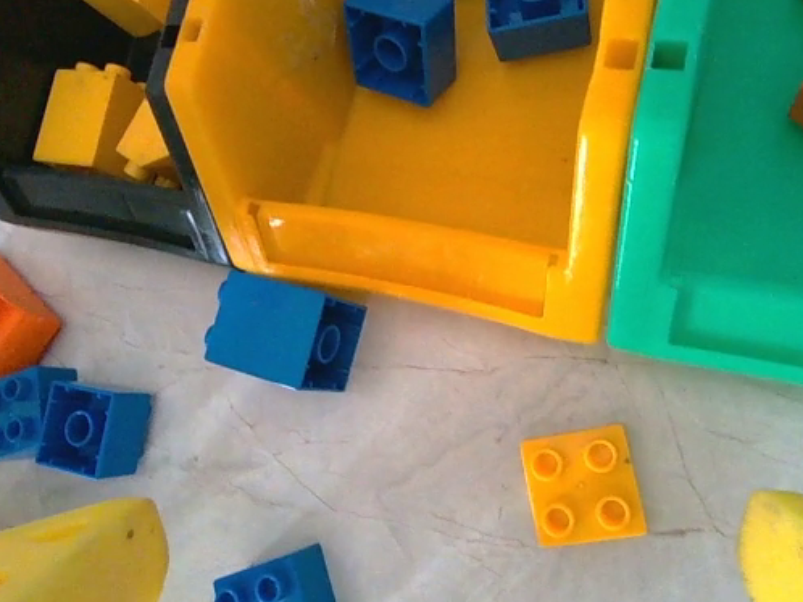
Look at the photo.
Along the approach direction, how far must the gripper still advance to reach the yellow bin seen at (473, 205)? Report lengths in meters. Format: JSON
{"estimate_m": 0.140}
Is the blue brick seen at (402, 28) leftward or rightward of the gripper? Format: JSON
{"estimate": "left"}
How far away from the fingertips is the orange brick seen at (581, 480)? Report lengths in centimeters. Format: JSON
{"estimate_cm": 10.4}
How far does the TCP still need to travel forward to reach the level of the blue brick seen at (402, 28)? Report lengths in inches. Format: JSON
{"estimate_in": 6.1}
